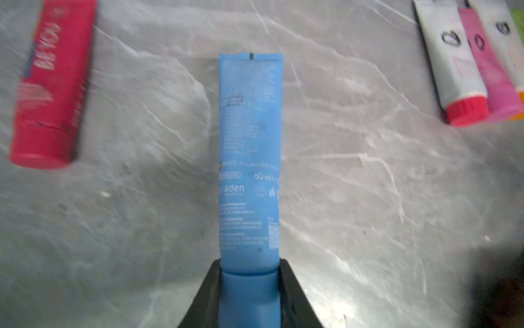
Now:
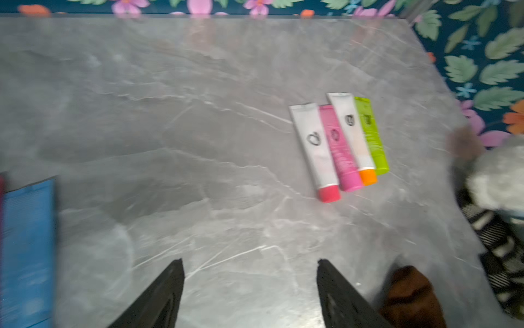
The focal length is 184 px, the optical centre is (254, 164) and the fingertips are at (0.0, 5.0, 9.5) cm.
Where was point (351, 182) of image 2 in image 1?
[505, 101]
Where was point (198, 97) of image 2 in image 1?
out of view
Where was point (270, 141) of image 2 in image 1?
[382, 37]
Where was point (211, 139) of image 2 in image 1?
[311, 16]
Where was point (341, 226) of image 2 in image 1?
[469, 162]
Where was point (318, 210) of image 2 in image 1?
[440, 133]
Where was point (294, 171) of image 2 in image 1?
[411, 80]
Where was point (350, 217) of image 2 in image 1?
[483, 154]
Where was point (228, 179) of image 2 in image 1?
[327, 66]
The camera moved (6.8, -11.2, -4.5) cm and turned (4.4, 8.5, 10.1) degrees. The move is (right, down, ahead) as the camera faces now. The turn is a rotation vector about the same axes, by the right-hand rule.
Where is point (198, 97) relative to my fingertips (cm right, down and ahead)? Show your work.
Match in image 1: out of view, so can't triangulate
Estimated depth ≈ 28.6 cm
Right of the camera ≈ -8.9 cm
Down from the camera ≈ -9.8 cm
From the fingertips = (right, down, depth) − fingertips = (-8.9, -9.8, 28.6) − (0.0, 5.0, 9.5) = (-8.9, -14.8, 19.1) cm
If I closed now, would that point be between the fingertips? no
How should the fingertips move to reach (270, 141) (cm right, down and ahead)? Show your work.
Match in image 1: (382, 37)
Lens distortion: small
Without the rotation = (382, 37) rotated by (-4.4, -8.5, -10.1) degrees = (321, 50)
Parallax in y = 50 − 141 = -91 px
Pixels from centre = 50 − 164 = -114 px
Depth = (focal length × move down − pixels from centre × move ahead) / parallax = (184 × (-11.2) − (-114) × (-4.5)) / (-91) = (-2060.8 − 513) / (-91) = -2573.8 / (-91) = 28.3 cm
Right of the camera ≈ 2.3 cm
Down from the camera ≈ -3.3 cm
From the fingertips = (right, down, depth) − fingertips = (2.3, -3.3, 28.3) − (0.0, 5.0, 9.5) = (2.3, -8.3, 18.8) cm
If I closed now, would that point be between the fingertips? no
